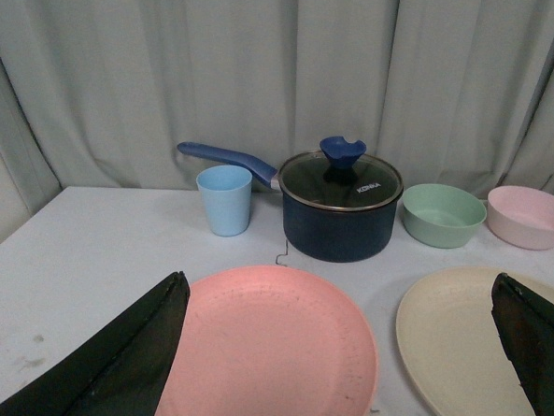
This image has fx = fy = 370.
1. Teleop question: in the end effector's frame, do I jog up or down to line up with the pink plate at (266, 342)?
Down.
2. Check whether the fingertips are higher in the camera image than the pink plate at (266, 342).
Yes.
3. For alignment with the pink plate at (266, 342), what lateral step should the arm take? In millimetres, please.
42 millimetres to the left.
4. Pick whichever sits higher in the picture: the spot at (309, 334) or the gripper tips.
The gripper tips.
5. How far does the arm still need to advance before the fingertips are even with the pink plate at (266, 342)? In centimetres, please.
~18.1 centimetres.
